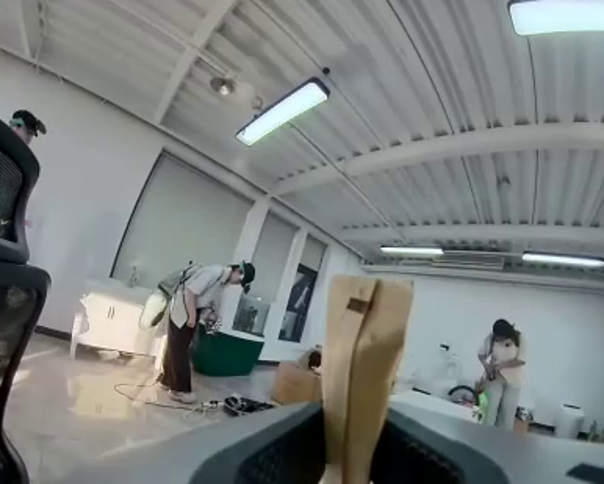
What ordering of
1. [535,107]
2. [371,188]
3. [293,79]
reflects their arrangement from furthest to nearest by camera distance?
[371,188]
[293,79]
[535,107]

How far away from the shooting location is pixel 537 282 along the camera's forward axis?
2739 millimetres

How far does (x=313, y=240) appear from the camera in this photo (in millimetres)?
4891

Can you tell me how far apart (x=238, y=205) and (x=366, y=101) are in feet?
8.028

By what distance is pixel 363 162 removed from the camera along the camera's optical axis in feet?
8.455

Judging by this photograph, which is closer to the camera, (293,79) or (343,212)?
(293,79)

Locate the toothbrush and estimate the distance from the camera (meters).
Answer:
(354, 422), 0.067 meters

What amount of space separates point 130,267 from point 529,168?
14.851 feet

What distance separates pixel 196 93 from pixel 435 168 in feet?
8.980

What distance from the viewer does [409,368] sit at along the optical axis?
12.587 ft

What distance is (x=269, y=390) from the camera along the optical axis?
2578 mm

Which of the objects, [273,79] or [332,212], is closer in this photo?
[273,79]

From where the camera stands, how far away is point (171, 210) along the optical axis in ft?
10.094

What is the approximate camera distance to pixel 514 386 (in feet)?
5.037

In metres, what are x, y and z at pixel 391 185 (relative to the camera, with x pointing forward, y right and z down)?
(2.956, 1.148, -0.769)

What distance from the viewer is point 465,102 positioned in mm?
1525

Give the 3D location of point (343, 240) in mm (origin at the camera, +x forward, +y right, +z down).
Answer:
(4745, 829, -43)

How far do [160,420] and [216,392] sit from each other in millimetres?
866
